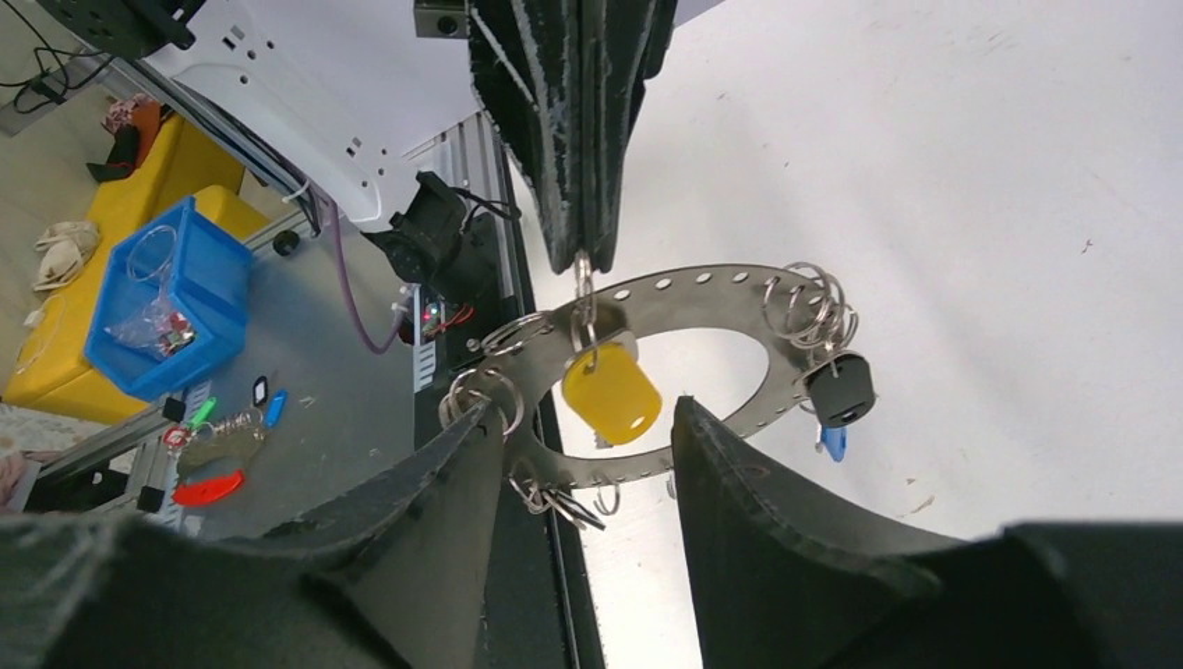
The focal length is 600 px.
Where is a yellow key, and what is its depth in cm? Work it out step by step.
Location: (610, 393)
Edges: (581, 417), (641, 372)
Apparent span = √((641 - 581)² + (417 - 372)²) = 75 px
Actual span ≈ 2.1 cm
Depth = focal length × actual span / apparent span = 600 × 2.1 / 75 = 16.8 cm
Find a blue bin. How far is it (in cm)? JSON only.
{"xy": [211, 258], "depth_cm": 82.6}
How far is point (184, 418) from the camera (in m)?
0.785
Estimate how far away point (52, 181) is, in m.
2.611
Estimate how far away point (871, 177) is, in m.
0.510
